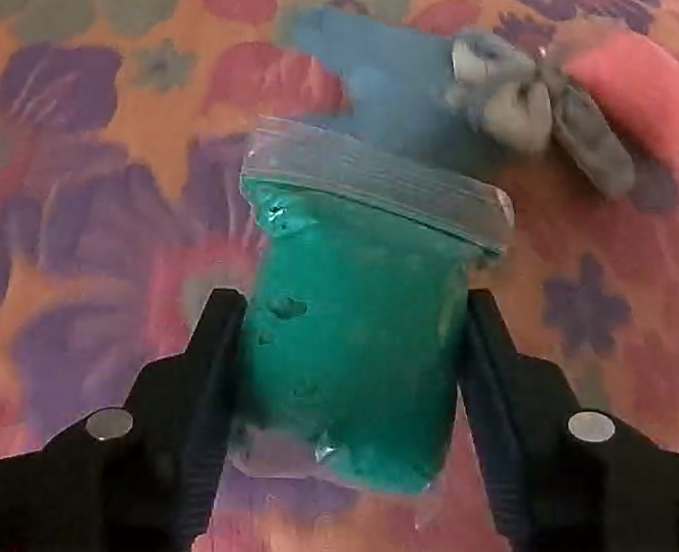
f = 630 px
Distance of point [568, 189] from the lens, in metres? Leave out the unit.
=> 0.210
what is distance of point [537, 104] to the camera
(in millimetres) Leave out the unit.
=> 188
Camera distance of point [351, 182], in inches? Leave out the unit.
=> 4.6
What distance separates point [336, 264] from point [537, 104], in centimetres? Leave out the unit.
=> 11.4
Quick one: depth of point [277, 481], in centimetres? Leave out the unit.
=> 14.6
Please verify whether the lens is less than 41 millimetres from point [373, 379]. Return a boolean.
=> false
